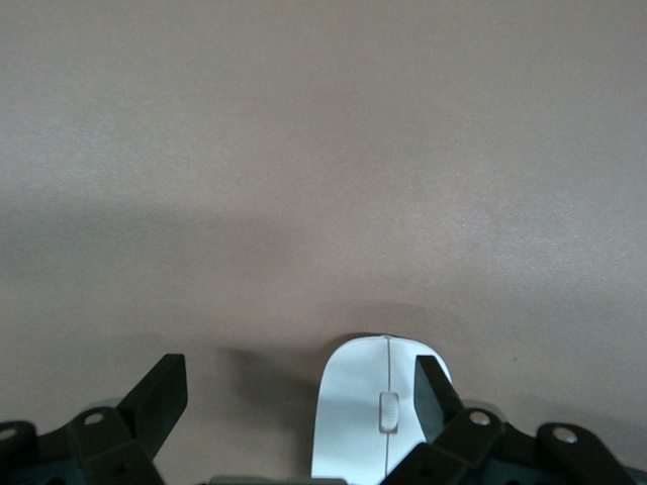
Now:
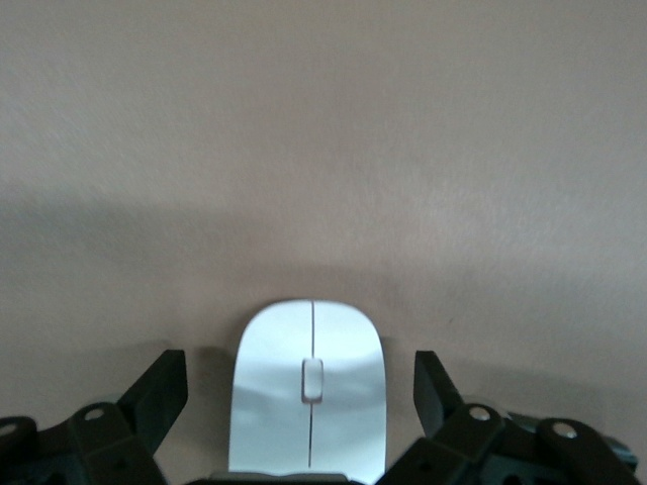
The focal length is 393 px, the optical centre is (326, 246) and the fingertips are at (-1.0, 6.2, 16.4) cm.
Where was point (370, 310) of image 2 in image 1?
[440, 348]
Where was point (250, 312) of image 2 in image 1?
[330, 345]
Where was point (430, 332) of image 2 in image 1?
[496, 370]
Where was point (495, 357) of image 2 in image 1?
[558, 394]
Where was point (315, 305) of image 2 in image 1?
[391, 342]
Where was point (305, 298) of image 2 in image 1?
[382, 334]
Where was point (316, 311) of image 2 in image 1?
[392, 347]
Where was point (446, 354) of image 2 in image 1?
[510, 391]
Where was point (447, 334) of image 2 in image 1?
[512, 372]
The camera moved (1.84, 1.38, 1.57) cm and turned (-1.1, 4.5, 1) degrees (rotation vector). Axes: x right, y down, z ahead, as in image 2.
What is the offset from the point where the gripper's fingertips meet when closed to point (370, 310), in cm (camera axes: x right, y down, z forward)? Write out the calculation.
Same point in image 1: (440, 348)
Lens distortion: small
With the camera's turn undone = (440, 348) rotated by (1.1, -4.5, -1) degrees = (408, 336)
Disparity in x = 408 − 370 = 38 px
Pixels from centre = 408 − 326 = 82 px
Depth = (focal length × move right − pixels from centre × move ahead) ÷ disparity = (393 × 1.84 − 82 × 1.57) ÷ 38 = (723.12 − 128.74) ÷ 38 = 594.38 ÷ 38 = 15.6 cm
Right of the camera = (x − centre x) × depth ÷ focal length = (370 − 326) × 15.6 ÷ 393 = 1.7 cm
Down from the camera = (y − centre y) × depth ÷ focal length = (310 − 246) × 15.6 ÷ 393 = 2.5 cm
Offset = (right, down, depth) − fingertips = (1.7, 2.5, 15.6) − (-1.0, 6.2, 16.4) = (2.7, -3.7, -0.8) cm
Between the fingers? no
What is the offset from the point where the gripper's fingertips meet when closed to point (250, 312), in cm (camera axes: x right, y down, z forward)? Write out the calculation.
Same point in image 1: (330, 345)
Lens distortion: small
With the camera's turn undone = (330, 345) rotated by (1.1, -4.5, -1) degrees = (301, 337)
Disparity in x = 301 − 250 = 51 px
Pixels from centre = 301 − 326 = -25 px
Depth = (focal length × move right − pixels from centre × move ahead) ÷ disparity = (393 × 1.84 − (-25) × 1.57) ÷ 51 = (723.12 − (-39.25)) ÷ 51 = 762.37 ÷ 51 = 14.9 cm
Right of the camera = (x − centre x) × depth ÷ focal length = (250 − 326) × 14.9 ÷ 393 = -2.9 cm
Down from the camera = (y − centre y) × depth ÷ focal length = (312 − 246) × 14.9 ÷ 393 = 2.5 cm
Offset = (right, down, depth) − fingertips = (-2.9, 2.5, 14.9) − (-1.0, 6.2, 16.4) = (-1.9, -3.7, -1.5) cm
Between the fingers? no
